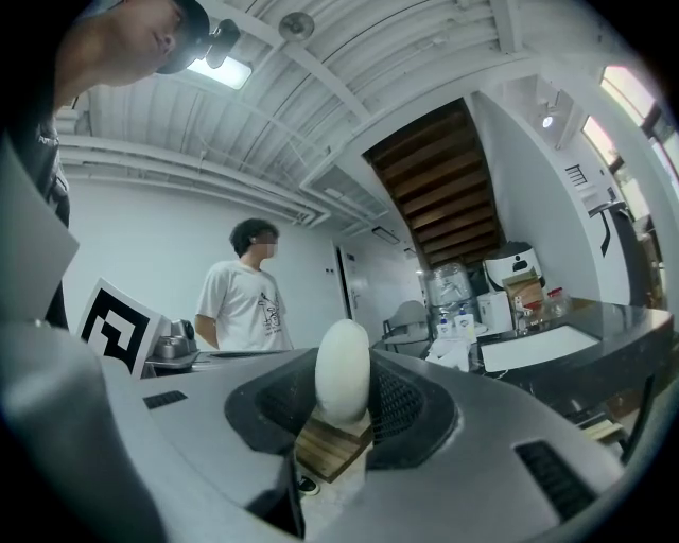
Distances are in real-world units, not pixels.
distance between the spot at x=308, y=182 and the spot at x=230, y=304:
1.54 metres
the spot at x=230, y=304 camera depth:
0.65 metres
the spot at x=330, y=262 z-depth:
2.72 metres
